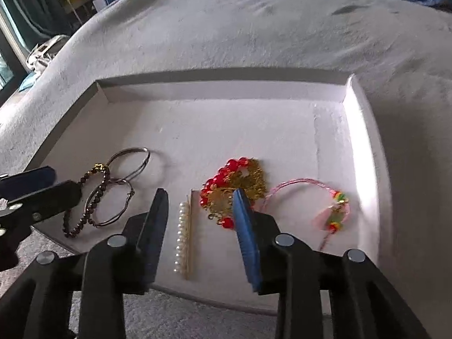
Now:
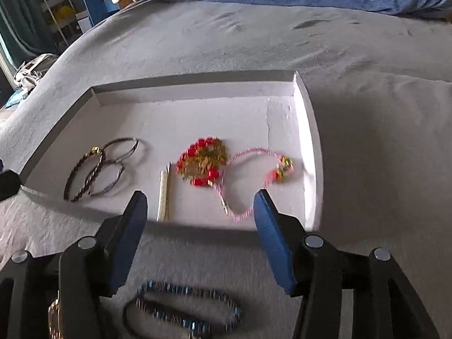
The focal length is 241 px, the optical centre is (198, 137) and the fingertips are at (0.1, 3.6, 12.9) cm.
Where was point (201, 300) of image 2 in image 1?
out of view
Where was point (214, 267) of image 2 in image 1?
[243, 335]
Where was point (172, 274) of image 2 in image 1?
[192, 338]
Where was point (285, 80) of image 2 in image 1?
[336, 83]
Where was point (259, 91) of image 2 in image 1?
[302, 94]
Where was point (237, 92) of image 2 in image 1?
[275, 94]
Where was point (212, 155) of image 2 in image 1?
[247, 184]
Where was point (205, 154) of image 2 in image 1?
[237, 181]
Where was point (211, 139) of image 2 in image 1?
[245, 160]
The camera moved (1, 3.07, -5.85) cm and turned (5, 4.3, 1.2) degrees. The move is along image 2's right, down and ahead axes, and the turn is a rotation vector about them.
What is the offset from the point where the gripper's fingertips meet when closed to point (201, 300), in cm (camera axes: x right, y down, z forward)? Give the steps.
In image 1: out of view, so can't triangulate
Depth ≈ 13.7 cm
Right of the camera ≈ 0.2 cm
Down from the camera ≈ 11.1 cm
From the fingertips = (right, down, depth) − fingertips = (0.2, 11.1, 13.7) − (0.1, 3.6, 12.9) = (0.1, 7.5, 0.8) cm
Is that point where the fingertips would close? no
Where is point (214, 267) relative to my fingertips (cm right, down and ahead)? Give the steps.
In image 1: (243, 335)
Lens distortion: too large to triangulate
Depth ≈ 15.4 cm
Right of the camera ≈ 1.2 cm
Down from the camera ≈ 9.3 cm
From the fingertips = (right, down, depth) − fingertips = (1.2, 9.3, 15.4) − (0.1, 3.6, 12.9) = (1.1, 5.7, 2.5) cm
Is that point where the fingertips would close? no
